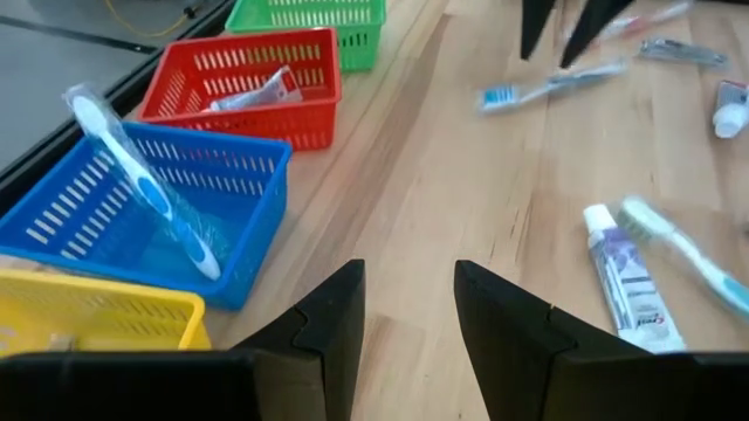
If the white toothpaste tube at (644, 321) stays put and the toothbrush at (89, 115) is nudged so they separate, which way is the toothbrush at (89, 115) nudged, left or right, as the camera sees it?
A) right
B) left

B

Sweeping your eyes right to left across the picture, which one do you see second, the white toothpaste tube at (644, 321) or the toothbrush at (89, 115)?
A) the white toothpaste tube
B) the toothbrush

B

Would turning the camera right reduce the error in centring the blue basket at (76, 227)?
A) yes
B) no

B

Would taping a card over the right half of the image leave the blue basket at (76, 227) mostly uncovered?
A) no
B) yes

B

